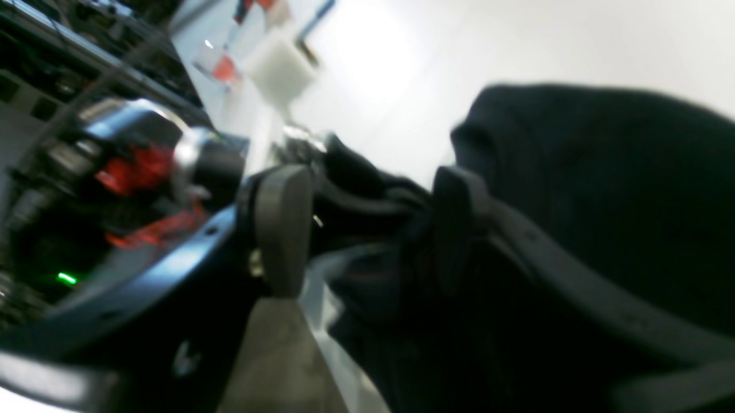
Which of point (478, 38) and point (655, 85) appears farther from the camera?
point (478, 38)

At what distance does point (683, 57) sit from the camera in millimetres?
159

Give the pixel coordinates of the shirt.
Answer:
[603, 189]

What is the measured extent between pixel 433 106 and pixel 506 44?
0.065m

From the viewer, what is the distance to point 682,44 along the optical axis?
0.161m

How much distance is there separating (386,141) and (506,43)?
11.3 cm

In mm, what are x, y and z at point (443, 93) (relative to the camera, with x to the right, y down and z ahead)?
(59, -90, 248)

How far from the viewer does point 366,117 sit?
0.292 metres

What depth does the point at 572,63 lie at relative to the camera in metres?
0.193

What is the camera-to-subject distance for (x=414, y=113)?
10.21 inches

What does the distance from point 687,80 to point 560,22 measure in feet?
0.272

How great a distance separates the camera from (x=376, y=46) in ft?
1.018

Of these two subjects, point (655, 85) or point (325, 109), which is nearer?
point (655, 85)

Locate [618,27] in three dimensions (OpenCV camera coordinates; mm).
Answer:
(146, -105, 182)

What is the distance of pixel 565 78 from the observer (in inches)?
7.58

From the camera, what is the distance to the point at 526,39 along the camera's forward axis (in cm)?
21.7

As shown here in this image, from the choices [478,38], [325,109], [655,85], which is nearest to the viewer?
[655,85]

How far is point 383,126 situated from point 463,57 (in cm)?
8.2
